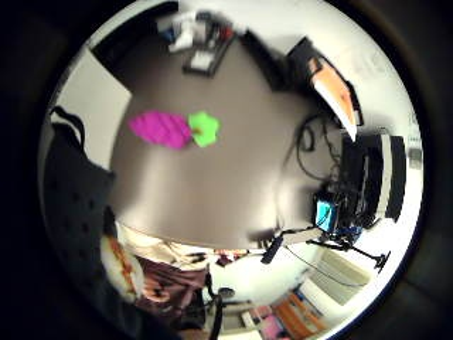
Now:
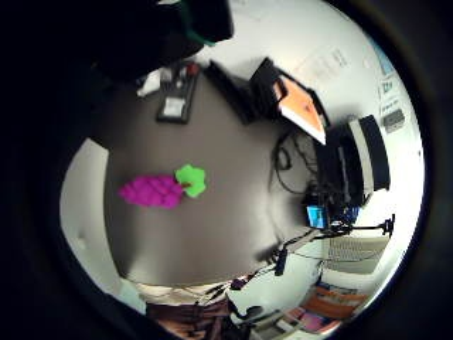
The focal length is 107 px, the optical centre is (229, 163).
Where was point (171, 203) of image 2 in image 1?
[177, 144]
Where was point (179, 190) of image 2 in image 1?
[187, 133]
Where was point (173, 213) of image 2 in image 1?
[177, 158]
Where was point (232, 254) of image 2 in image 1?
[224, 221]
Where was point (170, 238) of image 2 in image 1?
[166, 184]
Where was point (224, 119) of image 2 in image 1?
[252, 81]
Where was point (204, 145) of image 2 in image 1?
[225, 99]
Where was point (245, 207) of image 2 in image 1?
[252, 174]
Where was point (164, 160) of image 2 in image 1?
[182, 106]
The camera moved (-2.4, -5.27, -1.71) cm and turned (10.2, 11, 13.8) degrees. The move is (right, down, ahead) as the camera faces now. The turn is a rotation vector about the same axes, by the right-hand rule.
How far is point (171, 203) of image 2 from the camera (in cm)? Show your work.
Match in image 1: (177, 144)
Lens distortion: too large to triangulate
Depth ≈ 17.8 cm
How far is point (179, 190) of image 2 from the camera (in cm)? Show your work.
Match in image 1: (187, 133)
Lens distortion: too large to triangulate
Depth ≈ 19.3 cm
